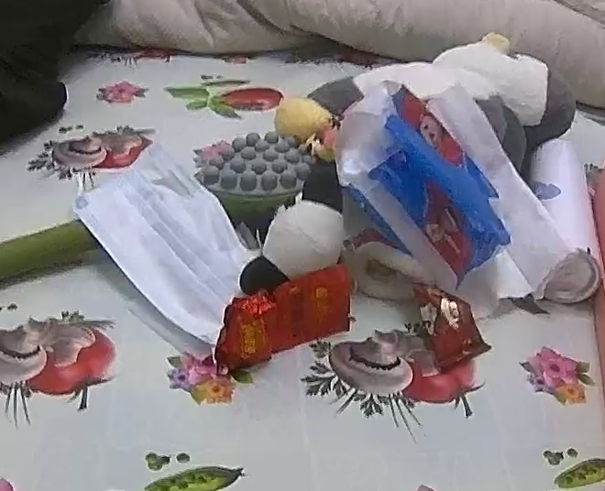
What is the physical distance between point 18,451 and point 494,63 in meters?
0.548

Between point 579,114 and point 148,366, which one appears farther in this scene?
point 579,114

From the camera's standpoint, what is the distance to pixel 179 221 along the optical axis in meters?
0.516

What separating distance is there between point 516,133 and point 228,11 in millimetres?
397

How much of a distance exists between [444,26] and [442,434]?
567 mm

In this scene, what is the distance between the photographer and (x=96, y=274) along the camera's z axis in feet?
1.698

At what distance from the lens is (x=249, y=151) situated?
1.909ft

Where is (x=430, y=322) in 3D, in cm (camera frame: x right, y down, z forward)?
(9.1, 5.5, 48.5)

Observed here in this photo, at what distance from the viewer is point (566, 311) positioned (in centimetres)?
53.9

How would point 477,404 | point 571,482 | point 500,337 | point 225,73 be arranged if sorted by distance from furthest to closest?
1. point 225,73
2. point 500,337
3. point 477,404
4. point 571,482

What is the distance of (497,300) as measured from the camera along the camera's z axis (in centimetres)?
51.8

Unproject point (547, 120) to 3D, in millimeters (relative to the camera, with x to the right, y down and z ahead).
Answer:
(243, -132, 656)

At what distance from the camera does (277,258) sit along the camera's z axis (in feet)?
1.498

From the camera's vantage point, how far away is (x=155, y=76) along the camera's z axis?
78.5 cm

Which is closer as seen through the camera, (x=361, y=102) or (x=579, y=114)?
(x=361, y=102)

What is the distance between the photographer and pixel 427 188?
495 millimetres

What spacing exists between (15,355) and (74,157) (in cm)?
25.5
